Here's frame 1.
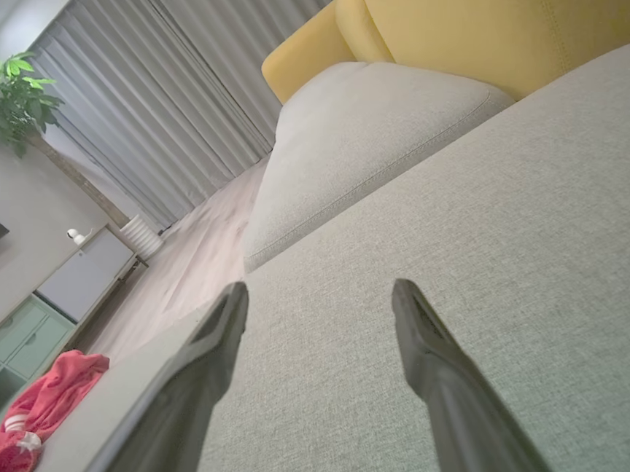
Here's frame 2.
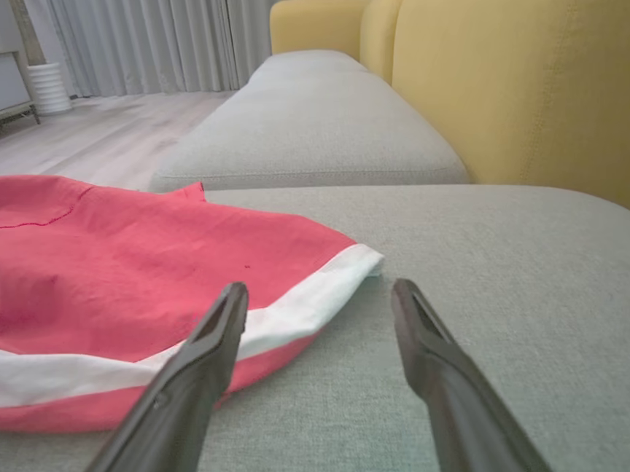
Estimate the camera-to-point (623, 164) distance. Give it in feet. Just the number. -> 1.7
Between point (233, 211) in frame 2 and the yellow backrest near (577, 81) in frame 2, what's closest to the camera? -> point (233, 211) in frame 2
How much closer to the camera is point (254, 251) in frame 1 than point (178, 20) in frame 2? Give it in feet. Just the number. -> 8.7
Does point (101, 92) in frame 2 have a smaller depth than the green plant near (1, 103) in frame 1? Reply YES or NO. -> NO
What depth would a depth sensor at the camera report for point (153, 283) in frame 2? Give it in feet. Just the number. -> 0.7
